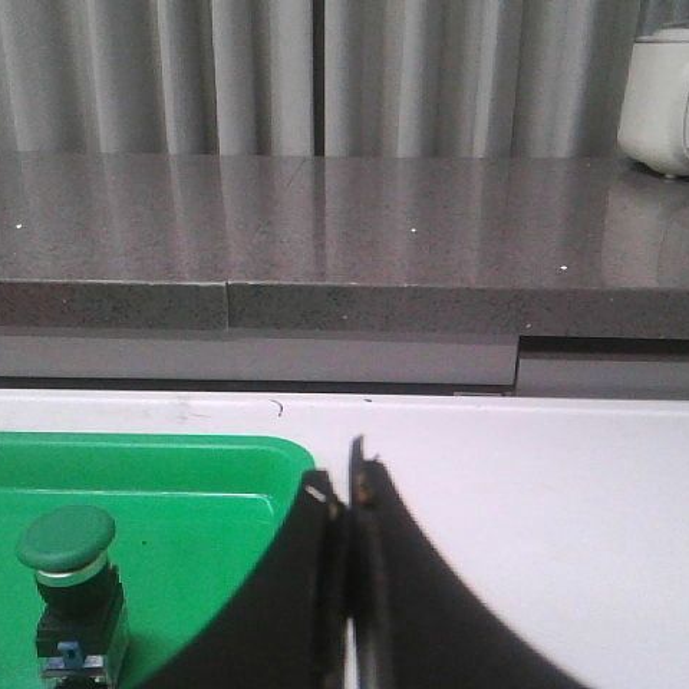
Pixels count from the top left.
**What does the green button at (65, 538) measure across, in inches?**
About 1.4 inches.

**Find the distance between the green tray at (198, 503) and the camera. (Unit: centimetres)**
Approximately 43.7 centimetres.

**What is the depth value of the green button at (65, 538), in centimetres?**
Close to 28.9 centimetres.

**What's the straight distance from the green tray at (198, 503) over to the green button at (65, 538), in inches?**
~6.0 inches

